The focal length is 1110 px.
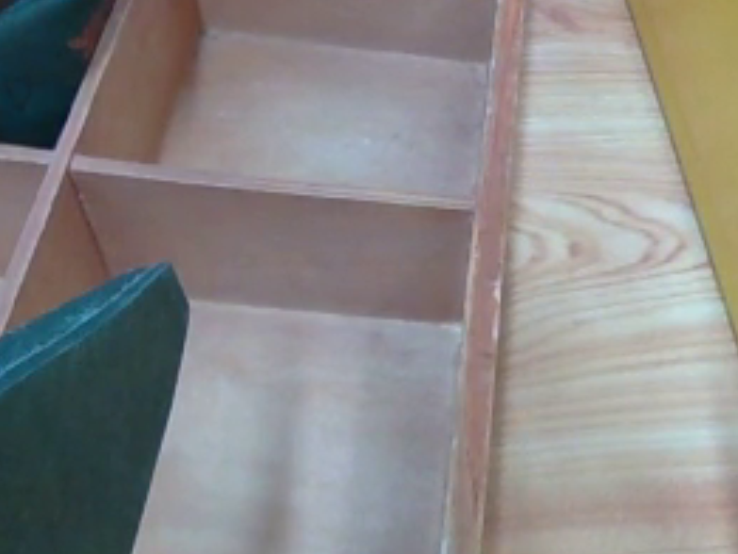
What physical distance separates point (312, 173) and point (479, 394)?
9.9 centimetres

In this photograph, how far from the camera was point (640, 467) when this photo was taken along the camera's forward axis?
23.7 centimetres

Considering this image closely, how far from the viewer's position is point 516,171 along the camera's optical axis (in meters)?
0.28

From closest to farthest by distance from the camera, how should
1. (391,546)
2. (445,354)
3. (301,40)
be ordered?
(391,546) < (445,354) < (301,40)

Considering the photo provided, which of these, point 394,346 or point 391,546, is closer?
point 391,546

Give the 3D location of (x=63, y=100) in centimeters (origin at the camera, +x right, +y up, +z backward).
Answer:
(-6.4, 3.8, -24.0)

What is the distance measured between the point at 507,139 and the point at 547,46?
85 mm

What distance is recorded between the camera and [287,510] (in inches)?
9.21

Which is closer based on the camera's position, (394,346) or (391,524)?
(391,524)

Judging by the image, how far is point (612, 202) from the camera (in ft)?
0.90

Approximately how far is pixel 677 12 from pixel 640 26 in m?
0.03

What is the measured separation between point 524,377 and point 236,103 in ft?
0.35

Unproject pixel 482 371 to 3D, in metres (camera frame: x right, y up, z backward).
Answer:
(0.021, -0.017, -0.201)

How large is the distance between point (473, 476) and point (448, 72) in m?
0.14

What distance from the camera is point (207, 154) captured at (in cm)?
28.3

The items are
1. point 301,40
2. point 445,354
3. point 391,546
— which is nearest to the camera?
point 391,546

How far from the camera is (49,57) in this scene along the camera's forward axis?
0.763 ft

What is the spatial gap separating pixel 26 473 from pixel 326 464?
0.434 feet

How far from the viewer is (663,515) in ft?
0.76

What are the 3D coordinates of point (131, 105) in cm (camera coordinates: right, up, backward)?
(-5.3, 3.9, -25.7)

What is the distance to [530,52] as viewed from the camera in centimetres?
30.3

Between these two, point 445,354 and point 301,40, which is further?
point 301,40

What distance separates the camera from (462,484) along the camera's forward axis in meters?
0.19
